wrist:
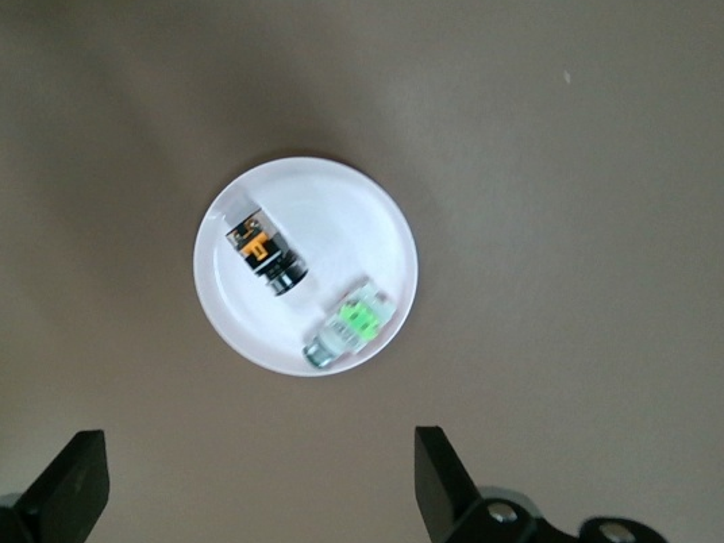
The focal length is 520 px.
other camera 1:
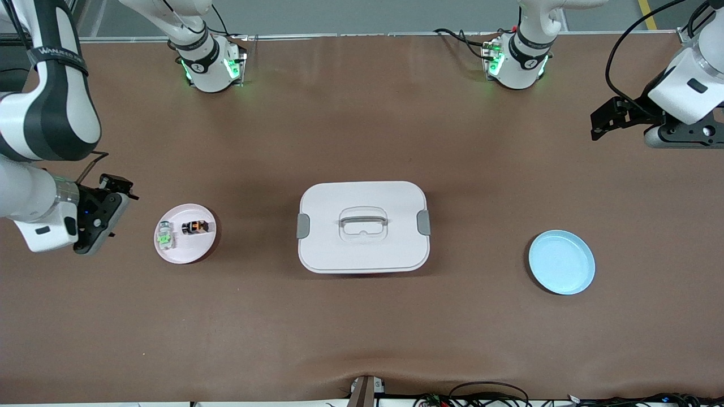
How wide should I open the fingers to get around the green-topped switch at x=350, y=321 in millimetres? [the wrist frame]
39 mm.
